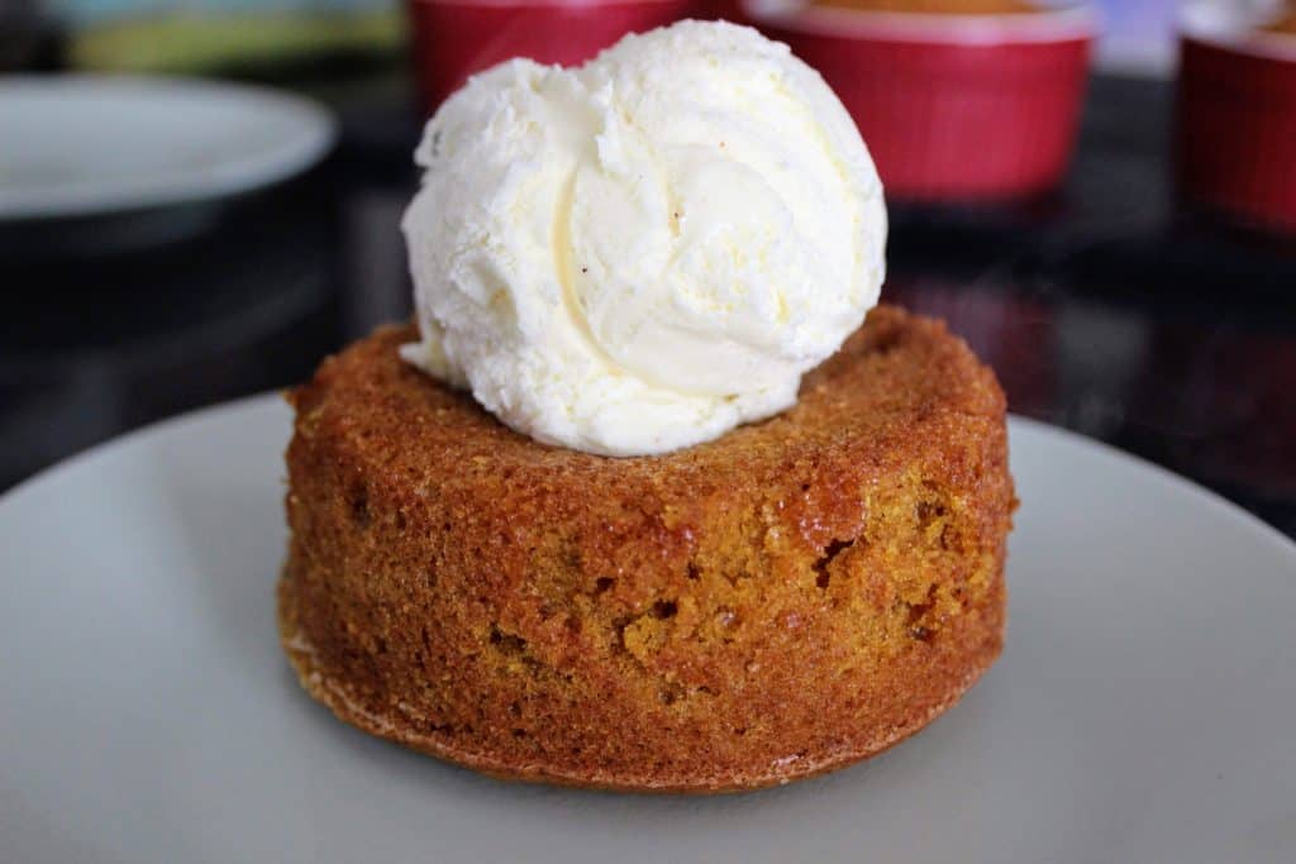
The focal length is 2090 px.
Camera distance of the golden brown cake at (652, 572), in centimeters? 22.1 cm
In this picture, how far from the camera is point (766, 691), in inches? 9.0 in
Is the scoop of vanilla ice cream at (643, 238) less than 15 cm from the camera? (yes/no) No
